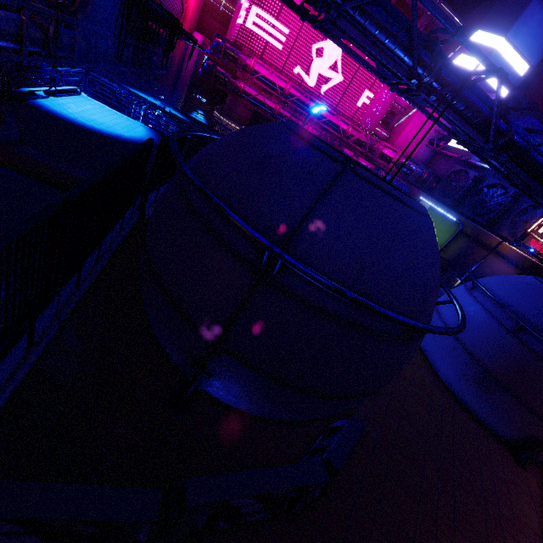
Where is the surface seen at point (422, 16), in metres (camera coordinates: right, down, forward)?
(18.77, -31.61, 33.66)

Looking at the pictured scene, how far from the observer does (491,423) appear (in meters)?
9.94

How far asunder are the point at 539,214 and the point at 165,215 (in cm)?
3150

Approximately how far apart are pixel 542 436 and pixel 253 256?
11998 millimetres

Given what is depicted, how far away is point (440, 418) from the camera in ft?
30.0

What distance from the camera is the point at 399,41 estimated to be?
9.90 m

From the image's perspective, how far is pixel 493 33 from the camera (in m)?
31.6

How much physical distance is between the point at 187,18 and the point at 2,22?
1379 inches

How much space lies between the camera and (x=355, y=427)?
5.84 metres

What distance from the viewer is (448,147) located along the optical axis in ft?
107

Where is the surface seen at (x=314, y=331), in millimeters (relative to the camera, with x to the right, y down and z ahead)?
(679, 948, 4301)

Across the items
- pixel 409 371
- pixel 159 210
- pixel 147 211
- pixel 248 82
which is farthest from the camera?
pixel 248 82

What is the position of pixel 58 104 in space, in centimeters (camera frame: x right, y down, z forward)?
(-971, -758, 1235)

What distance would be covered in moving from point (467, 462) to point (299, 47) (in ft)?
136

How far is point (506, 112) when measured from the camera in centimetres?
1262

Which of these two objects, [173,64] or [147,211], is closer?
[147,211]

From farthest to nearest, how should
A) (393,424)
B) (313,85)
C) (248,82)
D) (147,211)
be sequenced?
1. (313,85)
2. (248,82)
3. (147,211)
4. (393,424)

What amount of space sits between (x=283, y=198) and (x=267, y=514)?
5.04 metres

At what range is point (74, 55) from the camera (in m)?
16.7

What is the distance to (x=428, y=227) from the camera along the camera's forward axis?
536 centimetres

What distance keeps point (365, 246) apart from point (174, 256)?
10.7 ft

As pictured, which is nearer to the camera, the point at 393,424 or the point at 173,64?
the point at 393,424

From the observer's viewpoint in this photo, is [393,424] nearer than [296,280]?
No
